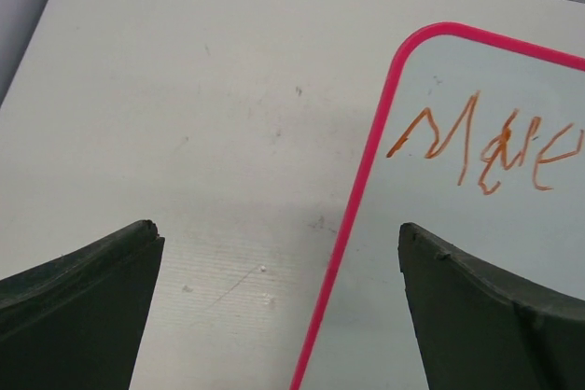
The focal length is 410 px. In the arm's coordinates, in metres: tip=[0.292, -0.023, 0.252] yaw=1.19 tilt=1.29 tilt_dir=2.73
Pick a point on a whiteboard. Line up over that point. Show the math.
Whiteboard: at (524, 158)
Going straight down, the gripper lands at: (252, 304)
Gap right in the image ≈ 0.138 m
Gap up in the image ≈ 0.057 m
Image right, in the arm's axes = (cos(yaw), sin(yaw)) = (cos(1.19), sin(1.19)) = (0.372, 0.928)
Image up, in the arm's axes = (-sin(yaw), cos(yaw)) = (-0.928, 0.372)
Move = gap right × image right + gap up × image up = 0.138 × (0.372, 0.928) + 0.057 × (-0.928, 0.372) = (-0.002, 0.149) m
Target = tip + move = (0.292, -0.023) + (-0.002, 0.149) = (0.290, 0.126) m
Length of the move = √((-0.002)² + 0.149²) = 0.149 m
Already lined up (within 0.02 m)? 0.149 ≥ 0.02, so no
